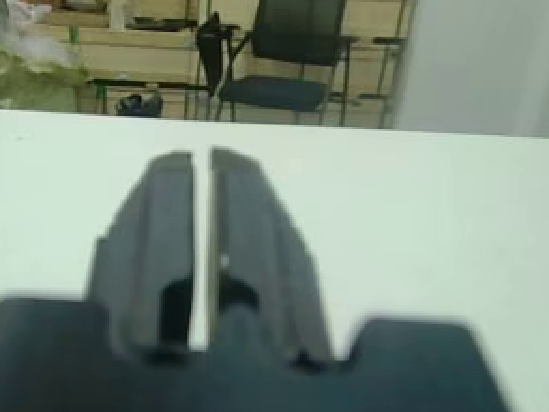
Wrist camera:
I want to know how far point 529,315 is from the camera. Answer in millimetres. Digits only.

314

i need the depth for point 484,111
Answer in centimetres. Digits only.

307.6

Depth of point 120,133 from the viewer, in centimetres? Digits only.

54.3

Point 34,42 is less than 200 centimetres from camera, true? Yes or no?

no

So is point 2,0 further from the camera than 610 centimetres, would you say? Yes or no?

no

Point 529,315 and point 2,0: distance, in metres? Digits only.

3.012

